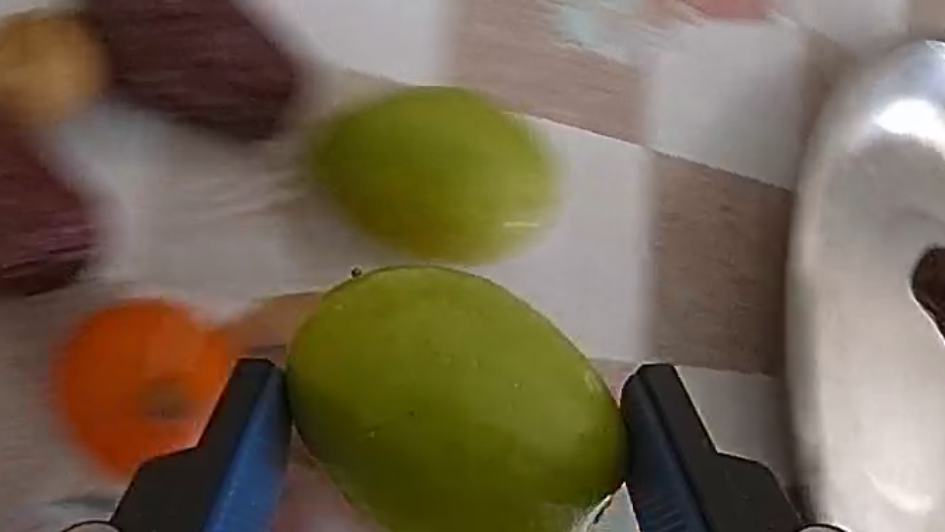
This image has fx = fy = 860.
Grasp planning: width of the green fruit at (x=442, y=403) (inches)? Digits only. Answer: 1.8
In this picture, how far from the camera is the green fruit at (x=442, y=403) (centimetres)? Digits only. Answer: 10.1
